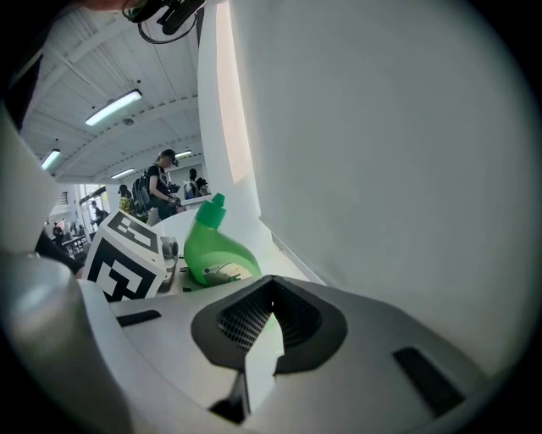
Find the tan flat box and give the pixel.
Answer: not in frame
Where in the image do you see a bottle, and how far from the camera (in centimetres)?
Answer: (x=215, y=250), 14.8 centimetres
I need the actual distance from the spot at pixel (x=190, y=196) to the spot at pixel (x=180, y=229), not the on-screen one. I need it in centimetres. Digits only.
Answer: 61.4
